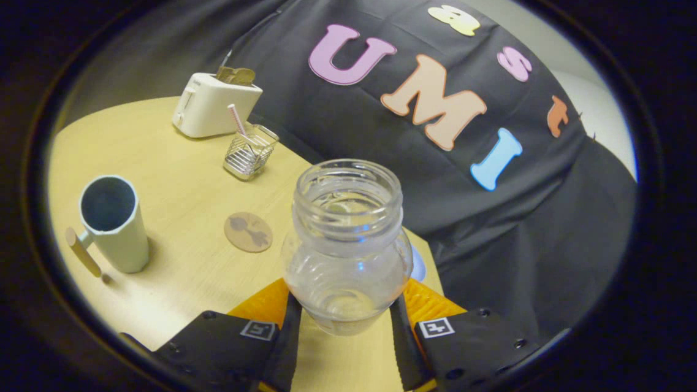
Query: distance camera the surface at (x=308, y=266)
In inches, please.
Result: 3.3 inches
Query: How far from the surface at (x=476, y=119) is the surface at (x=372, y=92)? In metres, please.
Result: 0.429 metres
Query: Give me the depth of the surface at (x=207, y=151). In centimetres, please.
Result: 37.2 centimetres
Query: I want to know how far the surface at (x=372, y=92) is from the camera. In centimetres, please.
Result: 65.9 centimetres
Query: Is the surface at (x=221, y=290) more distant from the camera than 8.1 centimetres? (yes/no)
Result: yes
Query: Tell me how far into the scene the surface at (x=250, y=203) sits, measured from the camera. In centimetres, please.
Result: 34.9 centimetres
